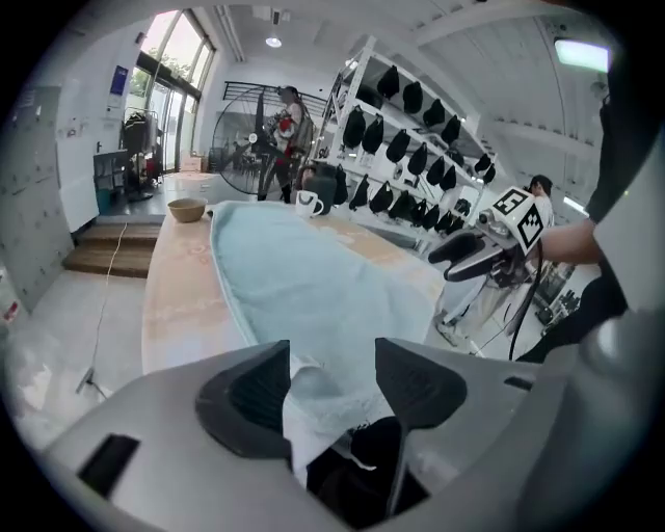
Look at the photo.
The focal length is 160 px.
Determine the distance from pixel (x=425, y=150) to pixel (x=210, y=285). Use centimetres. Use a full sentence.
The distance separating pixel (x=425, y=150) and pixel (x=210, y=285) is roughly 153.9 cm.

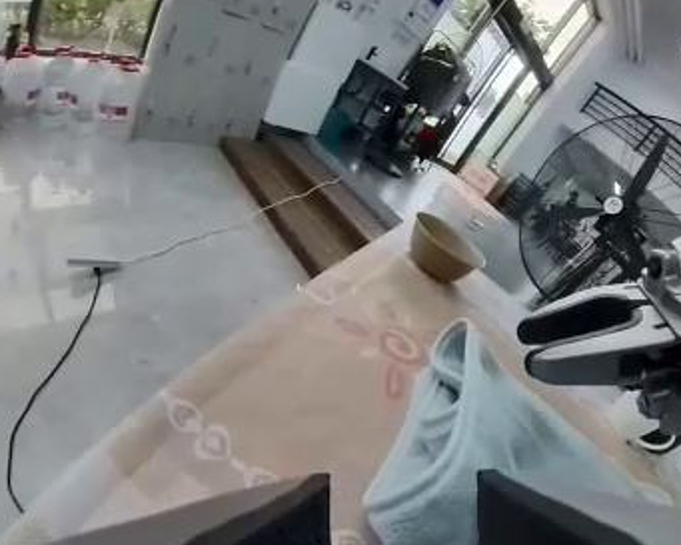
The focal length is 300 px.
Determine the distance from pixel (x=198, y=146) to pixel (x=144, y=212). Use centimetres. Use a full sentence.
The distance separating pixel (x=198, y=146) and pixel (x=144, y=212) is roughly 108.7 cm.

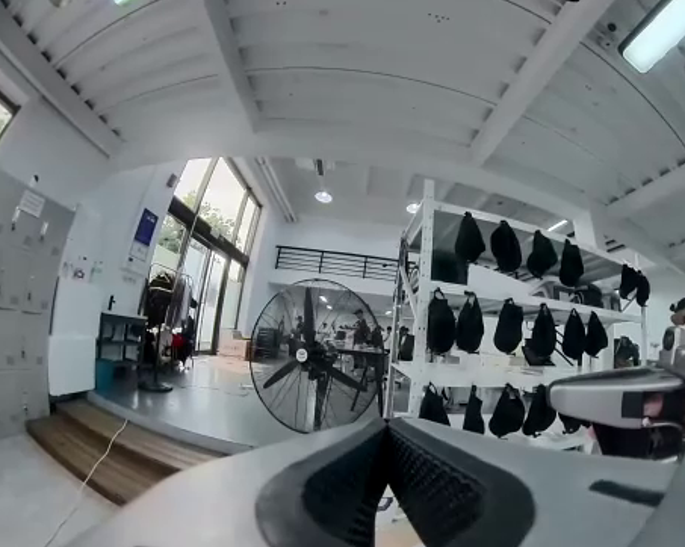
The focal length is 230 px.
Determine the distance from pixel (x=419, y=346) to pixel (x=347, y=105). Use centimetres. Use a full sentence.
The distance separating pixel (x=419, y=346) and pixel (x=347, y=105) is roughly 194.3 cm.

